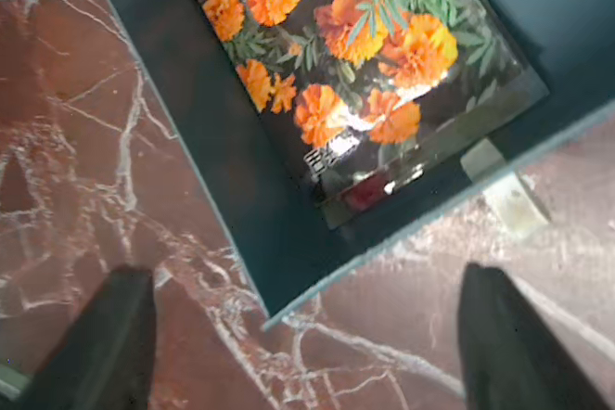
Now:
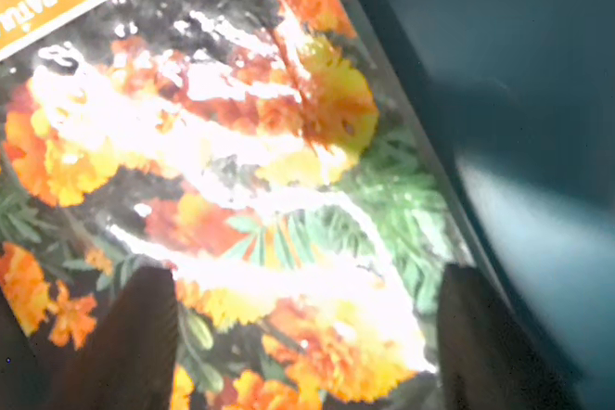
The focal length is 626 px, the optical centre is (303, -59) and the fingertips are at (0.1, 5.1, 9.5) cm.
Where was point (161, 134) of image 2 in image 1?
out of view
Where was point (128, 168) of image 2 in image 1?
out of view
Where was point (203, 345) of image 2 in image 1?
[350, 80]
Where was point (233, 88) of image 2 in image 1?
out of view
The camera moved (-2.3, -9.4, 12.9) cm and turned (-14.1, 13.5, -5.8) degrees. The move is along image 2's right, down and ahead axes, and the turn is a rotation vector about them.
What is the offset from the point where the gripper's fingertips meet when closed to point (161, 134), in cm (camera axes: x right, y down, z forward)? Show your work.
Same point in image 1: out of view, so can't triangulate
Depth ≈ 12.9 cm
Right of the camera ≈ -2.9 cm
Down from the camera ≈ 3.7 cm
From the fingertips = (right, down, depth) - fingertips = (-2.9, 3.7, 12.9) - (0.1, 5.1, 9.5) = (-3.0, -1.4, 3.4) cm
Between the fingers? no
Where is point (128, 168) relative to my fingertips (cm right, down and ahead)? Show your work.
Same point in image 1: out of view, so can't triangulate
Depth ≈ 13.3 cm
Right of the camera ≈ -3.7 cm
Down from the camera ≈ 4.5 cm
From the fingertips = (right, down, depth) - fingertips = (-3.7, 4.5, 13.3) - (0.1, 5.1, 9.5) = (-3.8, -0.6, 3.8) cm
Between the fingers? no
